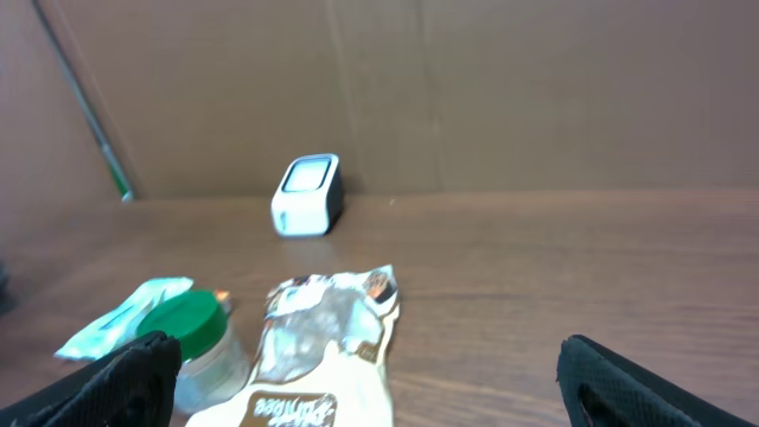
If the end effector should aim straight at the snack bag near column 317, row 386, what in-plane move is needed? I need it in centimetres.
left 4.5 cm; down 16.5 cm

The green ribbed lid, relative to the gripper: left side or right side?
left

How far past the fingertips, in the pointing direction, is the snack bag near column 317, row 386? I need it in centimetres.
13.3 cm

